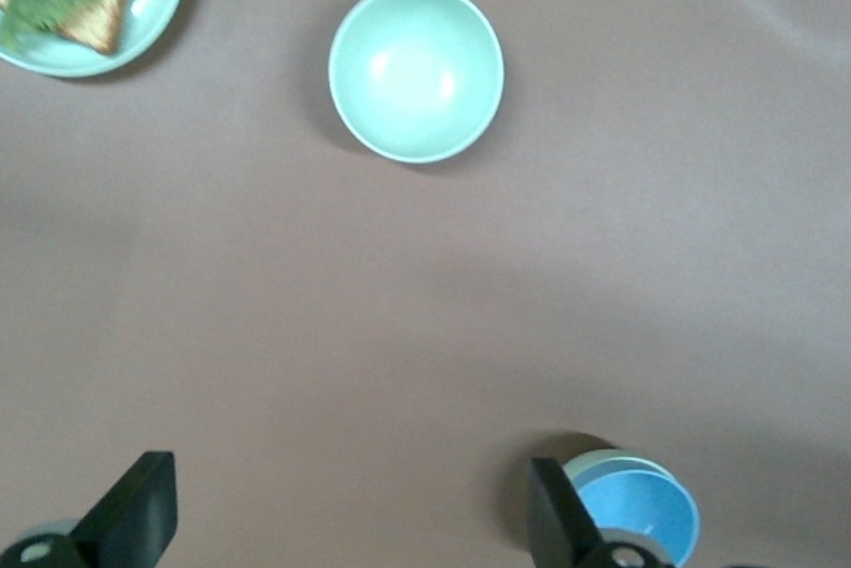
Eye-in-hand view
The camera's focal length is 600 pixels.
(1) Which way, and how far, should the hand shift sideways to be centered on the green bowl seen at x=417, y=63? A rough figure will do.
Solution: right: 34 mm
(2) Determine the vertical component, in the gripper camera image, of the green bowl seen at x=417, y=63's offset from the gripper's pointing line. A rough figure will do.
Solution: up: 201 mm
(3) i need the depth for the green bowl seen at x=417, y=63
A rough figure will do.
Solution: roughly 504 mm
